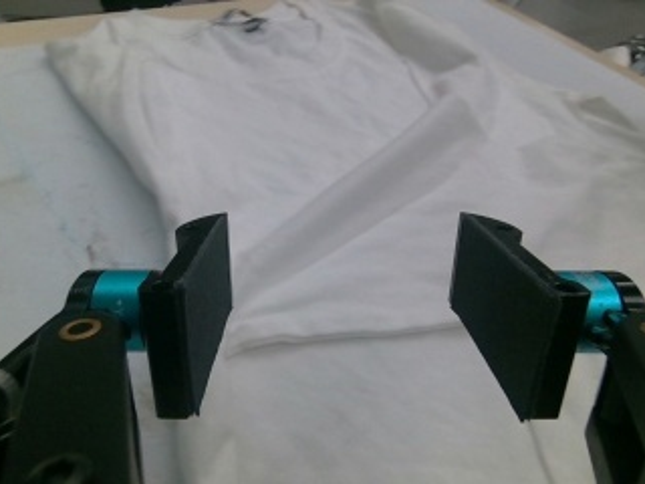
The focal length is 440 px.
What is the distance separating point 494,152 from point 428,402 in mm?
219

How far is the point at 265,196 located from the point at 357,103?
0.135 meters

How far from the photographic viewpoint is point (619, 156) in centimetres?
37.2

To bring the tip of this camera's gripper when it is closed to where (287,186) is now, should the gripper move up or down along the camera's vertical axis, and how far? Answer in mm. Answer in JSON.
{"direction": "up", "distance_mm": 39}

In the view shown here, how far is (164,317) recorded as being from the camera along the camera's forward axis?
74 millimetres

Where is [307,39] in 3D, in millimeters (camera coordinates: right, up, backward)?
(-14, 180, -387)

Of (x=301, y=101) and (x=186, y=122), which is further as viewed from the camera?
(x=301, y=101)

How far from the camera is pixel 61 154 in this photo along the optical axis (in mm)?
226

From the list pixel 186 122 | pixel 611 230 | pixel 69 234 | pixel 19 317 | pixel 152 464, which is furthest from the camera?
pixel 611 230

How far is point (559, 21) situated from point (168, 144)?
3339 millimetres

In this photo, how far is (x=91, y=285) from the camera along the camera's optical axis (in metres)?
0.080

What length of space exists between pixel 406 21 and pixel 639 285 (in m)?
0.293

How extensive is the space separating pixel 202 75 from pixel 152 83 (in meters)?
0.037

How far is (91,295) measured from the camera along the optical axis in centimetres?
7.9

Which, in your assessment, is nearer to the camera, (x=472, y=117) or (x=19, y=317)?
(x=19, y=317)

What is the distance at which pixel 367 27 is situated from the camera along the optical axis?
1.443 ft

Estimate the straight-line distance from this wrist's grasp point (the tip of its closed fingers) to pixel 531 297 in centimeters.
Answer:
4.7

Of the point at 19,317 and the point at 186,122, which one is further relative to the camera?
the point at 186,122

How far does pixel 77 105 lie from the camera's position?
0.255 meters

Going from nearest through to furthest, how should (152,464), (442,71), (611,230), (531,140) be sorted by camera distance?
(152,464)
(611,230)
(531,140)
(442,71)

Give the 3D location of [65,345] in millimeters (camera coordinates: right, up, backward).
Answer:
(-38, -16, -63)

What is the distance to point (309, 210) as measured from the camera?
24.1cm

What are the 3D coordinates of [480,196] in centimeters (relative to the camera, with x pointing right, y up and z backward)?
(10.3, 3.0, -29.0)

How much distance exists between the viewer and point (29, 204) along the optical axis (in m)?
0.200

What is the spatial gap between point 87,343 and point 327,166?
0.220m

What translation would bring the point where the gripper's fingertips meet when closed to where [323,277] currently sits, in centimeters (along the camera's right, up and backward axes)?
(-0.5, -1.0, -10.0)

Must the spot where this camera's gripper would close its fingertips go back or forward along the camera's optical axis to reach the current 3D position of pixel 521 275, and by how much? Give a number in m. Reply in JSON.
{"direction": "back", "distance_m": 0.030}
